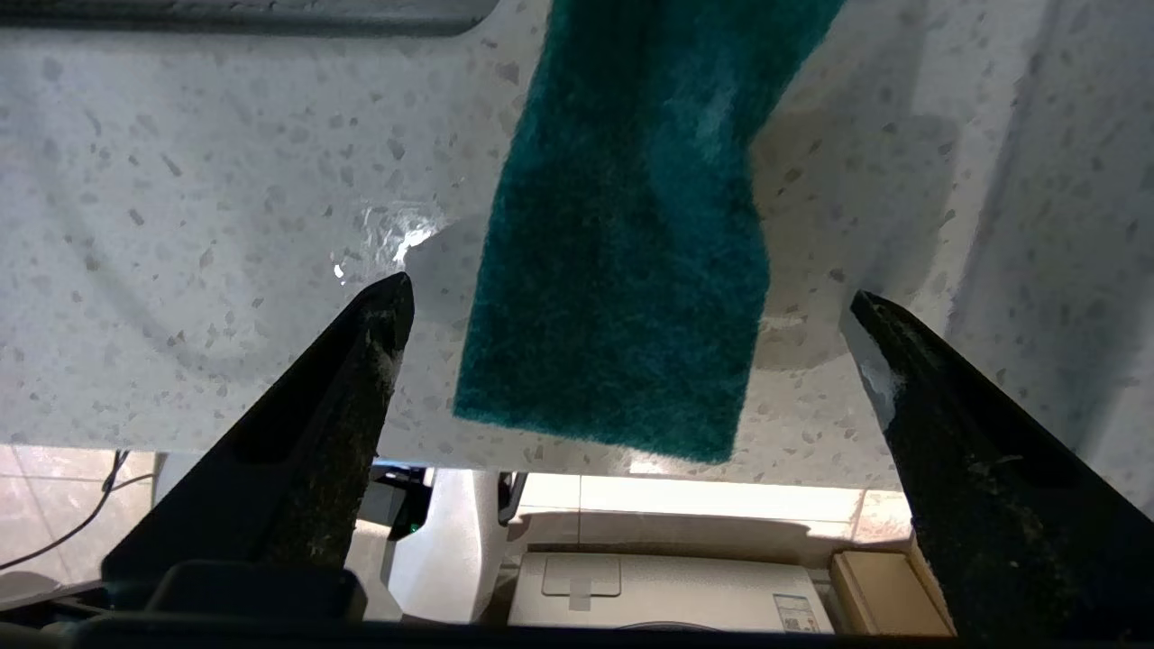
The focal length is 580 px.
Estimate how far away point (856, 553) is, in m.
1.23
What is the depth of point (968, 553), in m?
0.08
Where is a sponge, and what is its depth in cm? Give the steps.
Pixel: (623, 280)
Endpoints: (502, 172), (762, 236)
Size in pixels = sqrt((762 - 502)^2 + (236 - 172)^2) = 268 px
Physical size: about 5.3 cm
Distance from the camera = focal length * physical size / size in pixels = 580 * 5.3 / 268 = 11.5 cm
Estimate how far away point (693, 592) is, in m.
1.15
